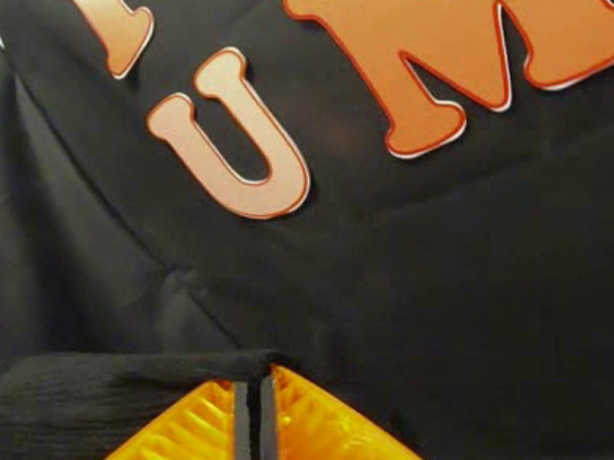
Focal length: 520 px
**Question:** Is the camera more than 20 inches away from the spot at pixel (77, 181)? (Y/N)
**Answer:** Y.

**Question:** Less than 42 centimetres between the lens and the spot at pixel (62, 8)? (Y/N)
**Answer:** N.

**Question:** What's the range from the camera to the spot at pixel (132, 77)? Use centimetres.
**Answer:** 92.1

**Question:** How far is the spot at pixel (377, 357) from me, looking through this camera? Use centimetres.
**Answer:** 101.4

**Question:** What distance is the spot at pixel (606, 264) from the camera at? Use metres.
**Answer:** 0.631

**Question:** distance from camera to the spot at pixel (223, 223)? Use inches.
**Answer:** 39.8

